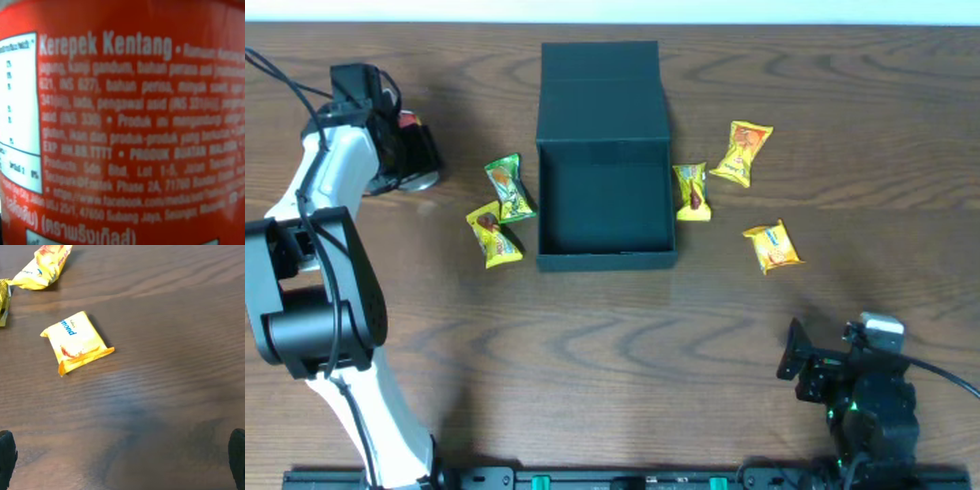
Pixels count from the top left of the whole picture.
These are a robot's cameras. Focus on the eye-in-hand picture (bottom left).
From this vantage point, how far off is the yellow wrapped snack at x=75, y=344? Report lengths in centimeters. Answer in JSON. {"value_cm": 22.9}
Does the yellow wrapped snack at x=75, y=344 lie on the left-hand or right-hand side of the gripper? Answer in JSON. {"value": "left"}
